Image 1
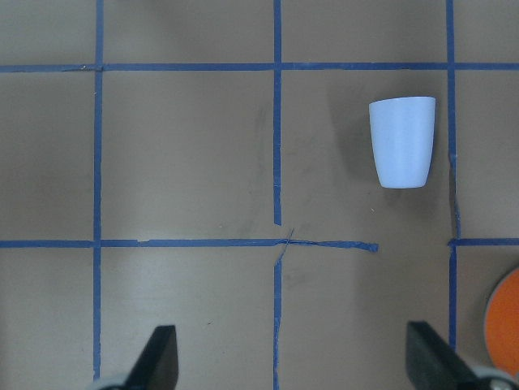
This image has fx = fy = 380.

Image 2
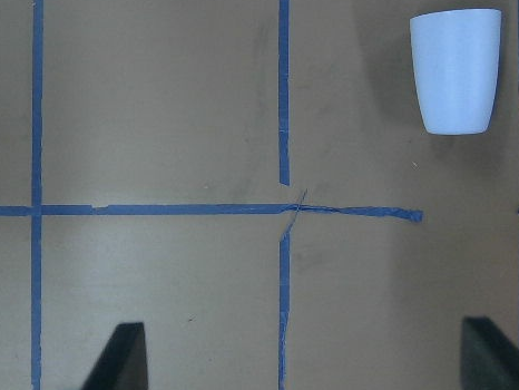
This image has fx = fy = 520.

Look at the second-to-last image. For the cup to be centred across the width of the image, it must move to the left.
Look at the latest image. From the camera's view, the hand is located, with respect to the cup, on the left.
